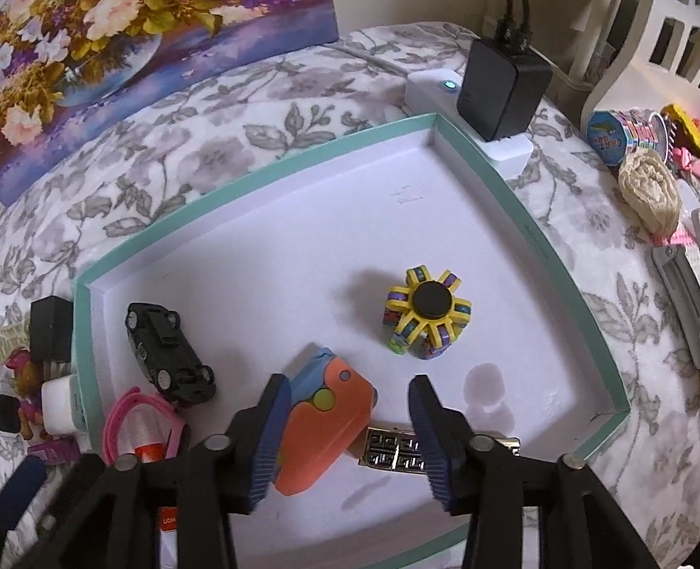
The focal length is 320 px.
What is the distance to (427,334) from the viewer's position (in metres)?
0.136

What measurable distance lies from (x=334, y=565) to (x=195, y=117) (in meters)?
0.378

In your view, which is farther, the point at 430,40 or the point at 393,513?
the point at 430,40

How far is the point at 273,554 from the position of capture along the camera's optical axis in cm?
12.7

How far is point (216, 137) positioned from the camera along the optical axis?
24.8cm

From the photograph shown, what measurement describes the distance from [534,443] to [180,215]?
0.255 m

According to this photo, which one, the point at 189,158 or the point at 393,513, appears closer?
the point at 393,513

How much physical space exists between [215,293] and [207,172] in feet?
0.367

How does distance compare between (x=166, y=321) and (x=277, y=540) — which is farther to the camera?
(x=166, y=321)

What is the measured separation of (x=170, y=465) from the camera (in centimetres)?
6.7

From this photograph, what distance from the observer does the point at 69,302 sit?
19.1 cm

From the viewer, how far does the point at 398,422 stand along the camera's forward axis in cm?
15.3

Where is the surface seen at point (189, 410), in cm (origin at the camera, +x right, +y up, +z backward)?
(-9.4, -7.3, -16.1)

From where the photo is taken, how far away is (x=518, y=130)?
181mm

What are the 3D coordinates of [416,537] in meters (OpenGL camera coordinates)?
(0.035, -0.131, -0.126)

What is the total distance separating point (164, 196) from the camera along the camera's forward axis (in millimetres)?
228

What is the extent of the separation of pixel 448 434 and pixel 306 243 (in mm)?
146

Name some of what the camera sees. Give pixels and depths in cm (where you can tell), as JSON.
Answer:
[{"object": "shallow teal-rimmed white box", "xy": [246, 181], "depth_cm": 18.8}, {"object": "white power strip", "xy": [511, 155], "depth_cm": 18.7}, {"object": "orange-blue toy", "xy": [325, 421], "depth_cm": 13.6}, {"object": "black toy car", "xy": [168, 353], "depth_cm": 15.3}, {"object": "yellow spinner", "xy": [426, 314], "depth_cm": 13.1}, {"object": "flower painting", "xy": [132, 35]}]
